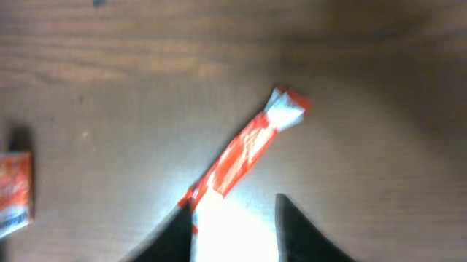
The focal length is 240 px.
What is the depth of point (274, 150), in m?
0.218
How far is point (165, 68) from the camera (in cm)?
22.4
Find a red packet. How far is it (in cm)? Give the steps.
Location: (15, 162)
Endpoints: (16, 153), (16, 230)
Apparent size = 230 - 153 = 77 px
True size ≈ 7.5 cm
Distance from the camera = focal length * true size / apparent size = 240 * 7.5 / 77 = 23.4 cm
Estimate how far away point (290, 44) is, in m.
0.213
